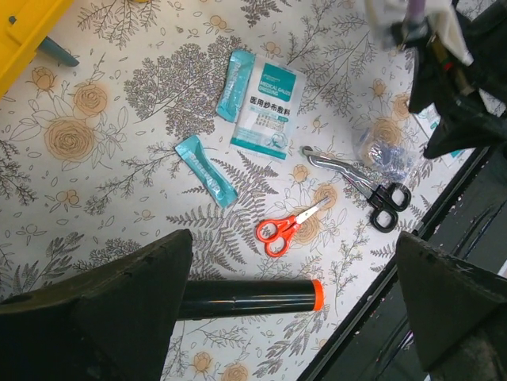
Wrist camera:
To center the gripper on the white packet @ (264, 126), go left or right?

Left

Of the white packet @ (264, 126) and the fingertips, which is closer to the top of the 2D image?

The white packet @ (264, 126)

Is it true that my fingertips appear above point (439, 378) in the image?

Yes

